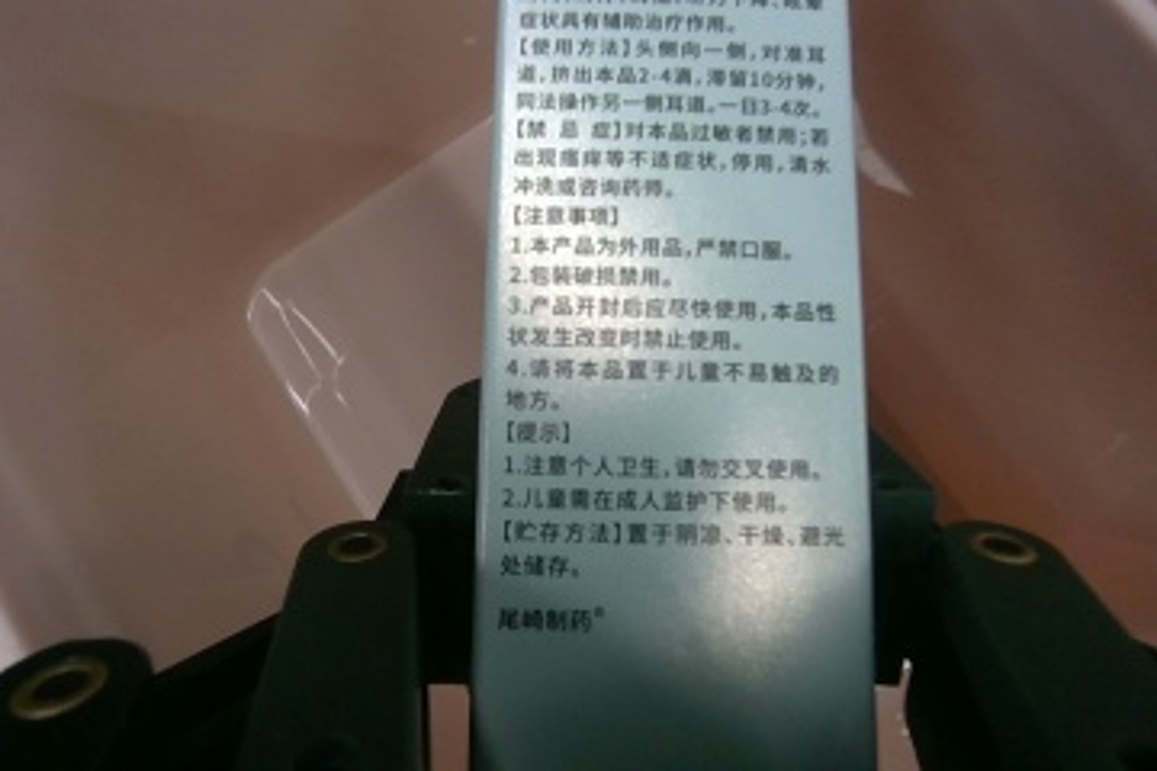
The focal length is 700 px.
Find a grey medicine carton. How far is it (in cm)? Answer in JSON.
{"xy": [673, 371], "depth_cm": 7.3}
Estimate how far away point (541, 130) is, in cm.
7.7
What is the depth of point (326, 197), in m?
0.206
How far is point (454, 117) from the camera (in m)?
0.210
